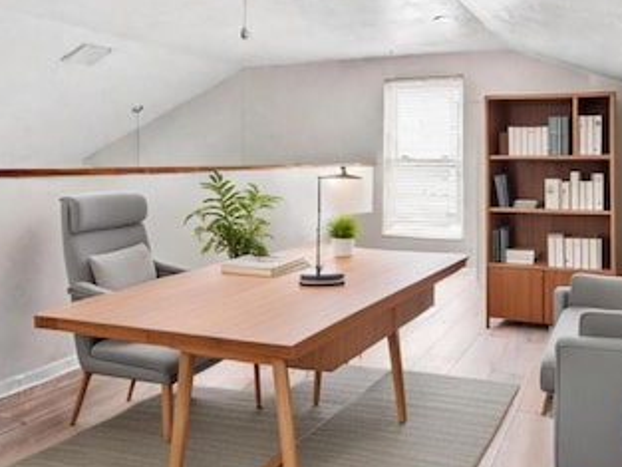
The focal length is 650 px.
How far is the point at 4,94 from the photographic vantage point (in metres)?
5.95

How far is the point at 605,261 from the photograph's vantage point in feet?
15.7

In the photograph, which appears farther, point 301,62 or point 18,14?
point 301,62

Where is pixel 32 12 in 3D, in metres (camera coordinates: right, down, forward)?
(-2.08, -1.68, 5.13)

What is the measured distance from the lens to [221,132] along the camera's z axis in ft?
25.3

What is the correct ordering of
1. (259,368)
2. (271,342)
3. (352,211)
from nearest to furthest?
1. (271,342)
2. (352,211)
3. (259,368)

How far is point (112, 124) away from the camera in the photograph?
7.44 meters

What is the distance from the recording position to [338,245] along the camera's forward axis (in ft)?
11.3

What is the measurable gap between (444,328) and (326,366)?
2667 mm

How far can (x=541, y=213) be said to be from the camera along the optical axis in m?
5.06

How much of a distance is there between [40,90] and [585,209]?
487cm

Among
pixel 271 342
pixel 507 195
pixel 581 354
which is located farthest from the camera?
pixel 507 195

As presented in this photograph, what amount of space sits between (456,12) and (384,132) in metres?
2.10

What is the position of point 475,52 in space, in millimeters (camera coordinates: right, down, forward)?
(1653, -1805, 6277)

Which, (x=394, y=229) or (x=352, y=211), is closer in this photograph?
(x=352, y=211)

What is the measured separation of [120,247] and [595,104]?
371cm

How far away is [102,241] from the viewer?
3.42m

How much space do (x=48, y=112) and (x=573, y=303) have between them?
5.23 meters

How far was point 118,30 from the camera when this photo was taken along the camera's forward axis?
5722 millimetres

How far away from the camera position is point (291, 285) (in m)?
2.79

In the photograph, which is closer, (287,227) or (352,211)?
(352,211)

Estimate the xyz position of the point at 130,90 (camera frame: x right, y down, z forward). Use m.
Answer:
(-1.86, -1.50, 6.99)

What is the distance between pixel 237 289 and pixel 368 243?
14.3 ft
